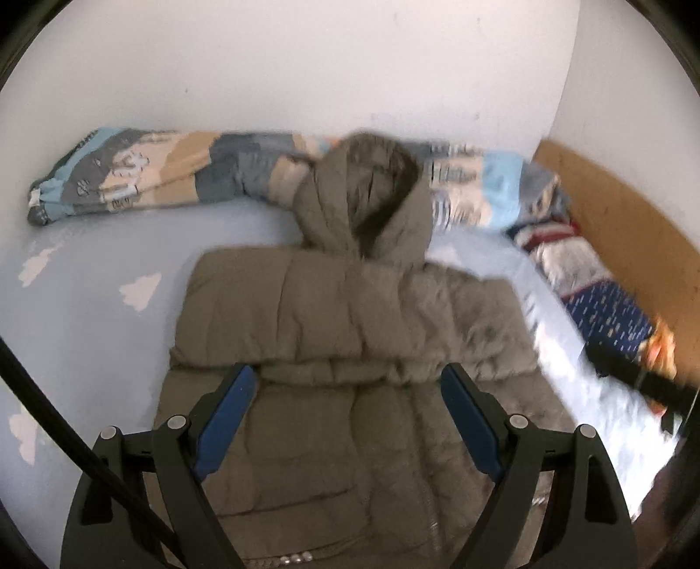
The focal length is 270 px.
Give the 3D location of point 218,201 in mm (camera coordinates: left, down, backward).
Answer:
(308, -216, -563)

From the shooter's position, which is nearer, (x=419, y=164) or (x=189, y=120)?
(x=419, y=164)

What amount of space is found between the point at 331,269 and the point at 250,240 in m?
0.231

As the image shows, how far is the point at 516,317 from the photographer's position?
0.375 m

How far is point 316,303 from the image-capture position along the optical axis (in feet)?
0.919

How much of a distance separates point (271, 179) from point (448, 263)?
0.428 metres

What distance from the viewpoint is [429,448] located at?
8.84 inches

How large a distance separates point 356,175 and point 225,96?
2.341 feet

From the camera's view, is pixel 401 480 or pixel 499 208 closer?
pixel 401 480

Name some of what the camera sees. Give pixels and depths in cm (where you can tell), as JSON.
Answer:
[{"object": "bed sheet", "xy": [88, 272]}, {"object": "wooden headboard", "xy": [626, 232]}, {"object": "rolled patterned blanket", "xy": [145, 171], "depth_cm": 46.0}, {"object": "olive-brown puffer jacket", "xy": [350, 333], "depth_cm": 26.8}]

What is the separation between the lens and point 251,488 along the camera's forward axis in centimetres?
17.1

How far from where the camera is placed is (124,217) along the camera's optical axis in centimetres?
45.6

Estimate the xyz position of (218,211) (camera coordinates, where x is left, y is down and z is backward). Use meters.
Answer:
(0.289, -0.181, -0.534)

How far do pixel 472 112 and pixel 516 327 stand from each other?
97.1cm

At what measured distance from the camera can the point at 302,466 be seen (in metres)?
0.194

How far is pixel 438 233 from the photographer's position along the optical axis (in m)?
0.644

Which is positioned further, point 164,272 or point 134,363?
point 164,272

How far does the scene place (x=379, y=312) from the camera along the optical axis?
0.958ft
